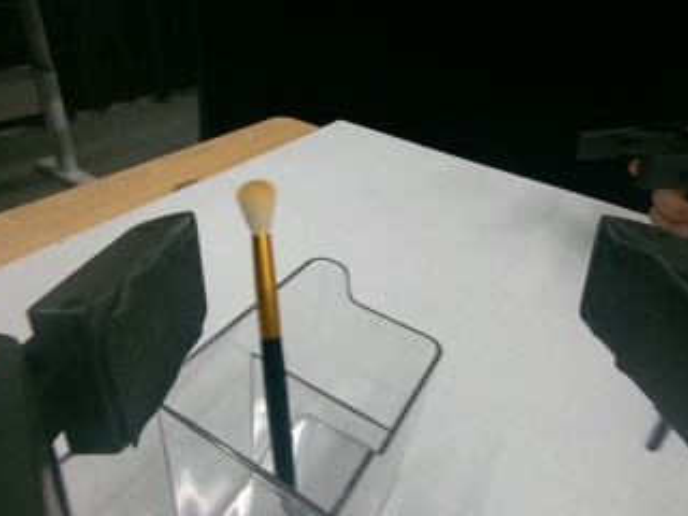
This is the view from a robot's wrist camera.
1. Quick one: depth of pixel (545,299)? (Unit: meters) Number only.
0.353
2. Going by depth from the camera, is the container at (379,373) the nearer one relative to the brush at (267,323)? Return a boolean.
false
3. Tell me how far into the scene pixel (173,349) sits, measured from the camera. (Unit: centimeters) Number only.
8.3
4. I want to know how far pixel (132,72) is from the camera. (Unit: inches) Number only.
93.1
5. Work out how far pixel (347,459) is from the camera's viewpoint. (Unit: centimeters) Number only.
22.5
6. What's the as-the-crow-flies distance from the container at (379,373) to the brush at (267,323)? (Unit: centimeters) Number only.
6.2
